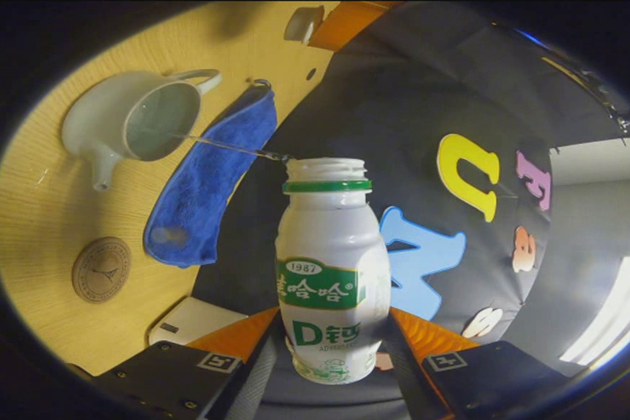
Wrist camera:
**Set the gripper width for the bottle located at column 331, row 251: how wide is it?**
Approximately 55 millimetres.

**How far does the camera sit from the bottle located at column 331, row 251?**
Approximately 91 millimetres.

